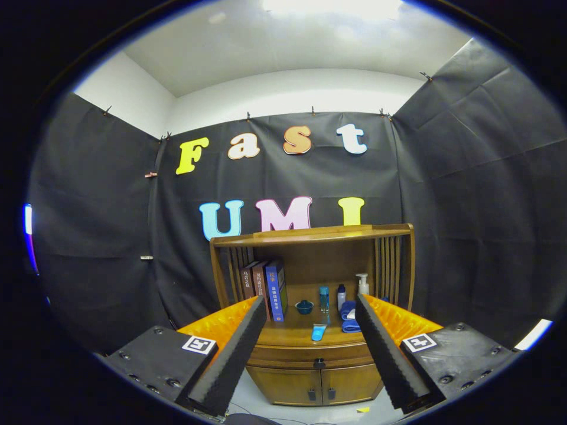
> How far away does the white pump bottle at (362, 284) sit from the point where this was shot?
approximately 662mm
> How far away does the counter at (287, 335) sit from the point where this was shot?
approximately 521mm
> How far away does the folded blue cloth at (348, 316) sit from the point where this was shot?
approximately 510mm
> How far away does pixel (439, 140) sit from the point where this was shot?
approximately 766mm
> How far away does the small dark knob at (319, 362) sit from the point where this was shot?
approximately 401mm
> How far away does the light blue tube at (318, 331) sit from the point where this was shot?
approximately 514mm
